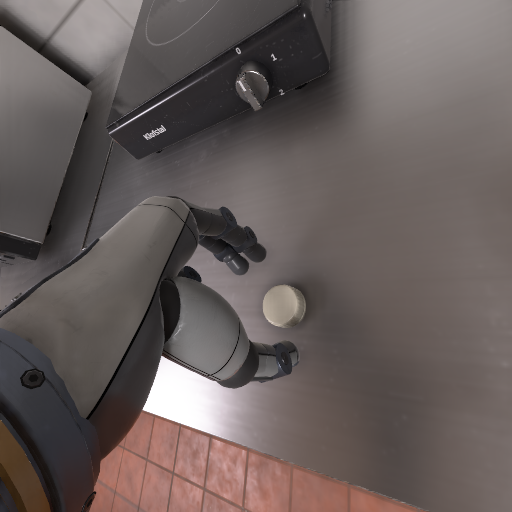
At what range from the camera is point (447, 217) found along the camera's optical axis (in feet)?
0.58

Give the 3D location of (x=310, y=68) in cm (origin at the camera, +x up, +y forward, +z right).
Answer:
(16.5, 25.2, 4.8)

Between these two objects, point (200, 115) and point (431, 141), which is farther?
point (200, 115)

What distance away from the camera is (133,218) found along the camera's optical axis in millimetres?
113

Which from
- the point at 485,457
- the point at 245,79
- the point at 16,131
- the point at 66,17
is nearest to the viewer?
the point at 485,457

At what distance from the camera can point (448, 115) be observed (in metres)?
0.19

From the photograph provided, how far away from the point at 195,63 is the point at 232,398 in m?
0.31

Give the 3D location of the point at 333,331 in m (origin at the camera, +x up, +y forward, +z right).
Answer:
(-0.052, 0.196, 0.053)

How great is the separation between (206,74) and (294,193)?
0.15 meters

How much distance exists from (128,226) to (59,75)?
67.6 cm

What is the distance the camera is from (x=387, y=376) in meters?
0.17

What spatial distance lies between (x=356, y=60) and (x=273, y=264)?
19.5 centimetres

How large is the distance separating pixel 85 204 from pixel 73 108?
9.56 inches

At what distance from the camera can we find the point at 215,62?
0.27m

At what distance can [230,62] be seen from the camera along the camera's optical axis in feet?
0.86

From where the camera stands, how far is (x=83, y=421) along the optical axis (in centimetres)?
6.2

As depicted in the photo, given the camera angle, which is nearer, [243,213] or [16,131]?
[243,213]

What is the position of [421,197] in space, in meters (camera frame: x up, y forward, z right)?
(0.039, 0.189, 0.109)

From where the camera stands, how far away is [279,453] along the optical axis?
0.632 feet

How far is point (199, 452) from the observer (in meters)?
1.27

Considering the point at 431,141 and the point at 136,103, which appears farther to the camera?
the point at 136,103

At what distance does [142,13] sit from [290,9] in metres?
0.33

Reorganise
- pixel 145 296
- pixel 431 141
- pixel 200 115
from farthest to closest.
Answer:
pixel 200 115 > pixel 431 141 > pixel 145 296
